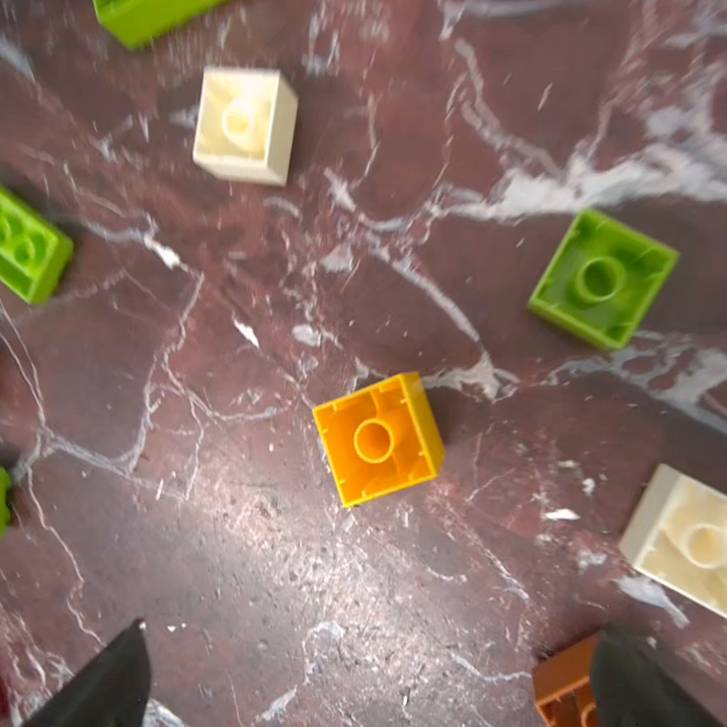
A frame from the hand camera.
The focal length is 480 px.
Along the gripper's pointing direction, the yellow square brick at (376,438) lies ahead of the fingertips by 70 millimeters.
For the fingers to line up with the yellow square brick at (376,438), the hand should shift 2 millimeters to the right.
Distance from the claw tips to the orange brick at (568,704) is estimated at 109 millimeters.
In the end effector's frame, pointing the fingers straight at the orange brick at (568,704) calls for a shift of 67 millimeters to the right and 77 millimeters down.
